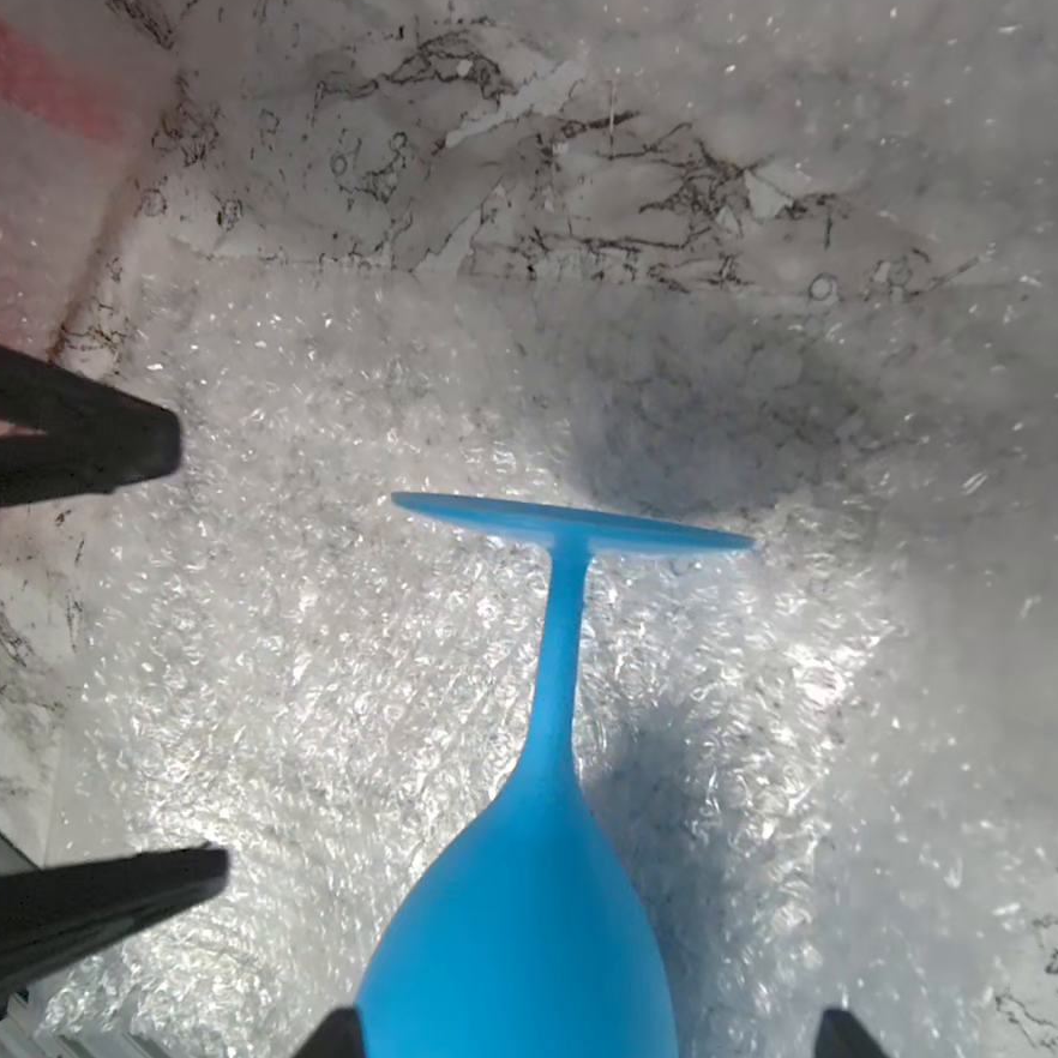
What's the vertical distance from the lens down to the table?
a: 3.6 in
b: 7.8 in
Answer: b
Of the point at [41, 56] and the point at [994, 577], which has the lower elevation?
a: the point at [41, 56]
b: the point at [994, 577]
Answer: b
